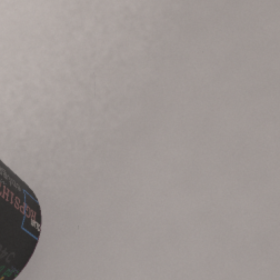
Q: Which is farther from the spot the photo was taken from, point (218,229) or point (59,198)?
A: point (59,198)
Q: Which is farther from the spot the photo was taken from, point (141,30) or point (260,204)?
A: point (141,30)
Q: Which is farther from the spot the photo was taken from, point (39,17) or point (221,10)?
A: point (39,17)
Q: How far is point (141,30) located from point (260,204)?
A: 15.0cm
